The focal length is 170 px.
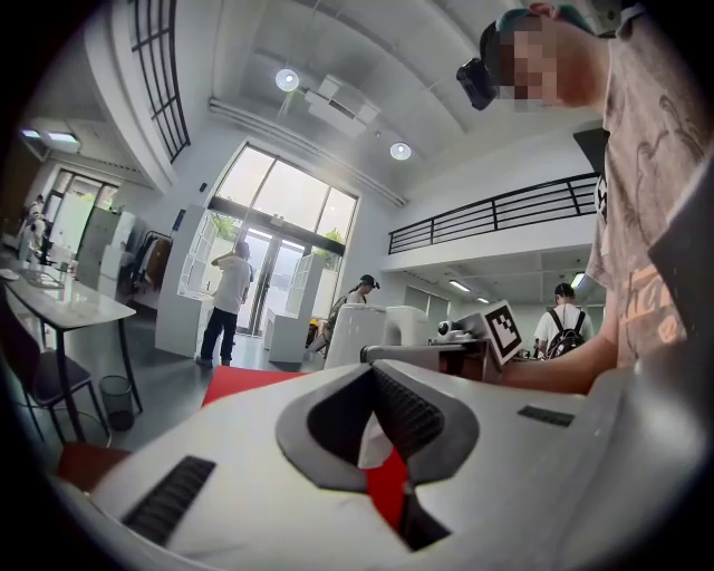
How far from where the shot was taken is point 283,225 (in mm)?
3165

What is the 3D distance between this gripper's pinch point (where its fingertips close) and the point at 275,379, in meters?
0.568

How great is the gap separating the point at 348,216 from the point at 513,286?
176.47 inches

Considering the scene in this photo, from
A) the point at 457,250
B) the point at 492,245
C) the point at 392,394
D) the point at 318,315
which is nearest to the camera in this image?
the point at 392,394

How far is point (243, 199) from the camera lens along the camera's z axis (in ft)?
9.027

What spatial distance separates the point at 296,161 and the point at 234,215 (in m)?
1.813

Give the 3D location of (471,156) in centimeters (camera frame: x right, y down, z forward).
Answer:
(233.8, -272.2, 276.2)

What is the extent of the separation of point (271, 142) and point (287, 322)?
3.720 metres

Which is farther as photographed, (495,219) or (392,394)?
(495,219)

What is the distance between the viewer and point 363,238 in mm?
3911

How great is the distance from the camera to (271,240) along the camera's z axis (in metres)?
3.106

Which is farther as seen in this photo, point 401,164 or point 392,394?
point 401,164

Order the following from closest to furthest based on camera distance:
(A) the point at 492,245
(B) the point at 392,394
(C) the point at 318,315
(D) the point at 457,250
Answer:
(B) the point at 392,394 < (A) the point at 492,245 < (D) the point at 457,250 < (C) the point at 318,315

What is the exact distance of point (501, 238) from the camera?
83.14 inches

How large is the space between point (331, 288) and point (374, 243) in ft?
4.967

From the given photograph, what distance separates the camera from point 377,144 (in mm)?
3346

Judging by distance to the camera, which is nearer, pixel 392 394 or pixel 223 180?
pixel 392 394

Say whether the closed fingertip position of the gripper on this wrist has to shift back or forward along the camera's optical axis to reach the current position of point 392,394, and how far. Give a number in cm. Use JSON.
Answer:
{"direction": "back", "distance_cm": 2.5}

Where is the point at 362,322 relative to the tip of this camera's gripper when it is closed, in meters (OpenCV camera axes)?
(-0.010, 0.001, 0.111)

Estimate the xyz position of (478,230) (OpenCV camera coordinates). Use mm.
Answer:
(1997, -903, 2533)

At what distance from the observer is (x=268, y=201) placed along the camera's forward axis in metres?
3.019

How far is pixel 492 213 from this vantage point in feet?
7.568

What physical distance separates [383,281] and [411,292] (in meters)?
1.076

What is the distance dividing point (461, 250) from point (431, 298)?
2.791 metres

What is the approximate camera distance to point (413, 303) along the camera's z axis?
4.792m

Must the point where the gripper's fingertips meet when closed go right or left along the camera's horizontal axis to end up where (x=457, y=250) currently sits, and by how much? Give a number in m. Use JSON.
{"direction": "right", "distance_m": 1.660}

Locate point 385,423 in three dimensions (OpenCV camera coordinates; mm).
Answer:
(14, 91, 89)
